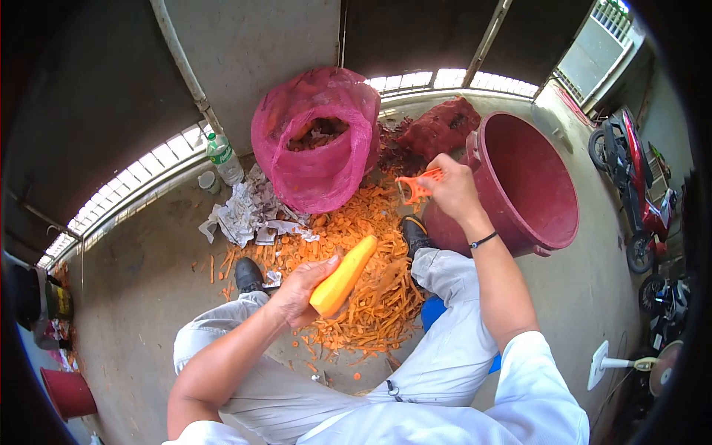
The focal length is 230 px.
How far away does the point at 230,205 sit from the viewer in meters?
0.834

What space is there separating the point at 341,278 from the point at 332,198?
483 millimetres

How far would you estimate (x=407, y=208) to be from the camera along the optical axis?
969 mm

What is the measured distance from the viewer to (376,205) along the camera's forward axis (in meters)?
0.953

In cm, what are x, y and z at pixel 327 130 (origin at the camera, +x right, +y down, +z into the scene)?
(-9.3, -34.6, 77.4)

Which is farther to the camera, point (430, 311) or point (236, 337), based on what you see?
point (430, 311)

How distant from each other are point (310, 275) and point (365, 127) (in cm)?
45.2

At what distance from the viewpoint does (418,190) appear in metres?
0.430

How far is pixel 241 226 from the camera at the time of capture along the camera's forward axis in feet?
2.655

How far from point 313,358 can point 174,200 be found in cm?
98.2

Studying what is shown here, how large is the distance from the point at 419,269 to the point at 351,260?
1.508 ft

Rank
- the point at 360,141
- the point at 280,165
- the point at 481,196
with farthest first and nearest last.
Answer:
1. the point at 280,165
2. the point at 360,141
3. the point at 481,196

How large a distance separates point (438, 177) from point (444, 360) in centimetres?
35.1

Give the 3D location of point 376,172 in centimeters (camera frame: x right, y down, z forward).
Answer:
(10.8, -24.5, 101.4)

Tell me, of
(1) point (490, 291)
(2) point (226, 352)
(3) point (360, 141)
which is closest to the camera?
(2) point (226, 352)

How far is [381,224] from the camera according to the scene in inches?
35.03

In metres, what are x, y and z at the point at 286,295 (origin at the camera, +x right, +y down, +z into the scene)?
(-0.092, 0.096, 0.295)

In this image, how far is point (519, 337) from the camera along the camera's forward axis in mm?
241

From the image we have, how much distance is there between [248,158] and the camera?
38.16 inches

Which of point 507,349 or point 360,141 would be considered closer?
point 507,349

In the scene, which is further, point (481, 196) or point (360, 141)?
point (360, 141)

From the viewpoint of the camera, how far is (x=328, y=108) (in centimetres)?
58.0

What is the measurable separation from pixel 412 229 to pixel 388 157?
401mm
